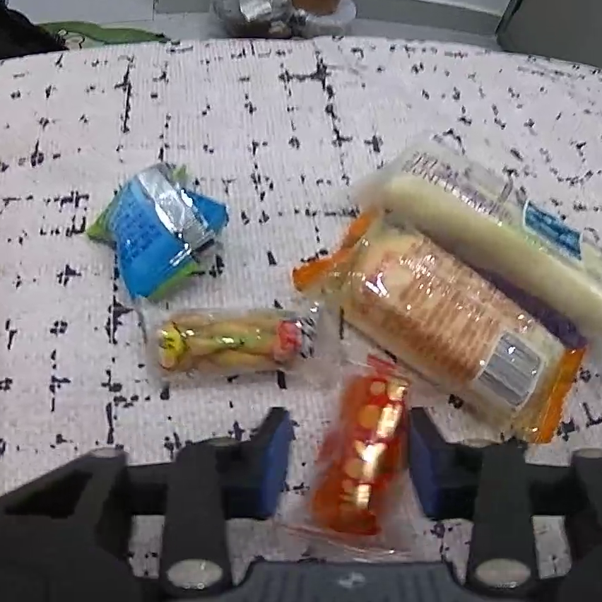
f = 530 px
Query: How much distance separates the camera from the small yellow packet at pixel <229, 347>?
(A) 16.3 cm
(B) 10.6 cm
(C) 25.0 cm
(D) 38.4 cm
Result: A
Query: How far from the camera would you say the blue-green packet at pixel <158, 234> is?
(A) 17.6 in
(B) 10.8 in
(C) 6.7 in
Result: C
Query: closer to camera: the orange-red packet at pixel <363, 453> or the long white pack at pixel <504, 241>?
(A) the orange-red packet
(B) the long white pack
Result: A
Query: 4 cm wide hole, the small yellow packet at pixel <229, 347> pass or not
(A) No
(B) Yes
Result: B
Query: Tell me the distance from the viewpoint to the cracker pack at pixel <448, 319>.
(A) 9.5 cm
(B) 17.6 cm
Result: B
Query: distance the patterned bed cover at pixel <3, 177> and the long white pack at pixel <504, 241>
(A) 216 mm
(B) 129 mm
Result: A
